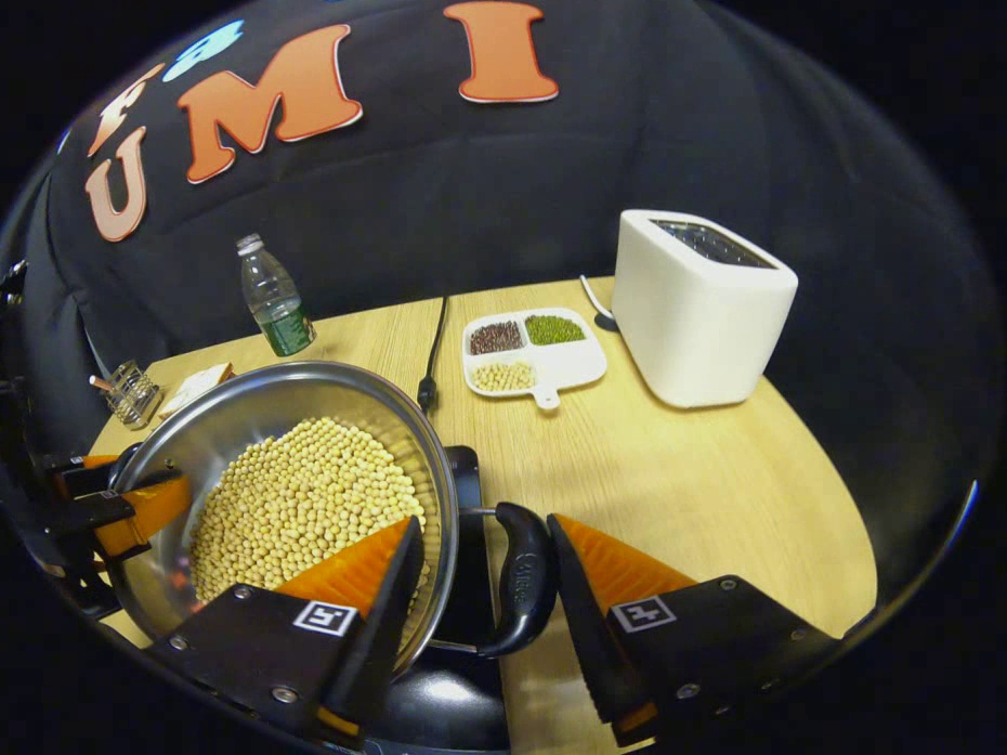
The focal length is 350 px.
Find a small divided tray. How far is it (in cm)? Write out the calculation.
Pixel: (570, 363)
Endpoints: (462, 359), (605, 359)
Size in the image = 605 − 462 = 143 px
Real size ≈ 15.8 cm
Distance = focal length × real size / size in the image = 350 × 15.8 / 143 = 38.7 cm
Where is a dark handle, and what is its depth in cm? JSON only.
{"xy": [526, 590], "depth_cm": 10.7}
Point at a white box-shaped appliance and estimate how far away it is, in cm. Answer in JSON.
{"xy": [705, 290], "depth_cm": 21.0}
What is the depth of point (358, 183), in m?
0.459
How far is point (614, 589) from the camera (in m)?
0.085
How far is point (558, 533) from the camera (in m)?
0.135
